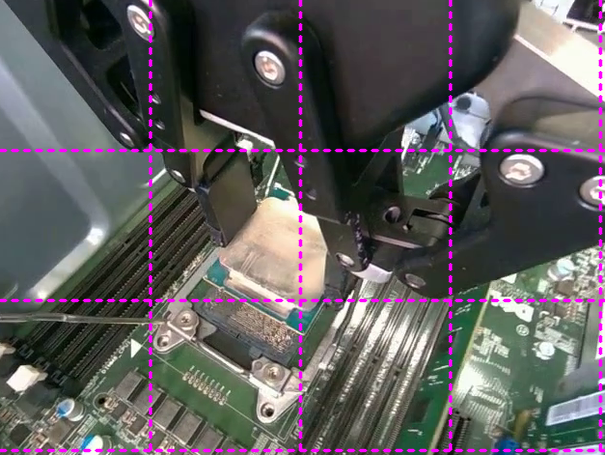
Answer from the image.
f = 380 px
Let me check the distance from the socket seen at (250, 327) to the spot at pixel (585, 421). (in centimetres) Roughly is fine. Just about 12 cm.
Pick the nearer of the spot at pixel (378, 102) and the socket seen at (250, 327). That would be the spot at pixel (378, 102).
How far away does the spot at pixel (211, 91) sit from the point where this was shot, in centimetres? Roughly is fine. 8 cm.
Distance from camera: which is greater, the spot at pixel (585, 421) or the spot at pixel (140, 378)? Probably the spot at pixel (140, 378).
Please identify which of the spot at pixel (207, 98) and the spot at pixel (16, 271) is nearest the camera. I'd say the spot at pixel (207, 98).
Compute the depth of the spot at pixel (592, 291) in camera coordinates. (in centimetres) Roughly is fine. About 18 cm.
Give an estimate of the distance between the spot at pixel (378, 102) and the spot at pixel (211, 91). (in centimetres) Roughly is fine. About 4 cm.
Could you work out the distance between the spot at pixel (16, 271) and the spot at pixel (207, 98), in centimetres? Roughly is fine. Around 14 cm.
